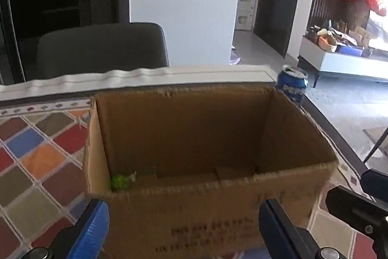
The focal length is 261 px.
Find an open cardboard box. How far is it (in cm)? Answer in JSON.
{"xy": [207, 169], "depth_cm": 38.3}
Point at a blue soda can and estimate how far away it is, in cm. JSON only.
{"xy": [291, 87], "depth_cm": 45.3}
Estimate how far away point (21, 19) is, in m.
2.578
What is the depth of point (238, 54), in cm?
269.1
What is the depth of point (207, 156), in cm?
36.8
